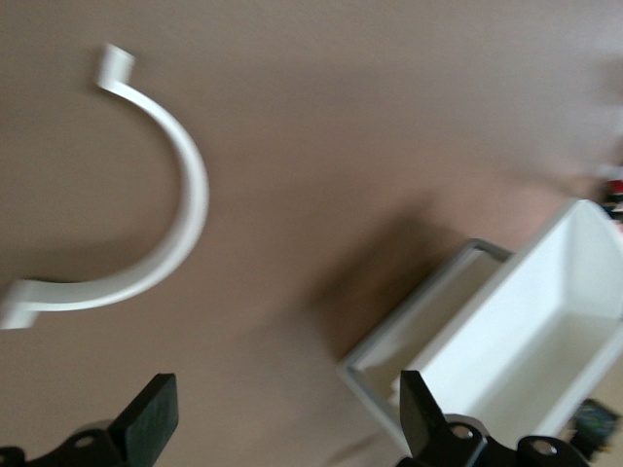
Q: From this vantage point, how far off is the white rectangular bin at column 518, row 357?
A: About 44.3 cm.
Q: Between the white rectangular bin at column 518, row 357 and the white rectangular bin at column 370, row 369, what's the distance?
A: About 18.0 cm.
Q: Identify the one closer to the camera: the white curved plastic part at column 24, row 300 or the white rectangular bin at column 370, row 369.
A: The white curved plastic part.
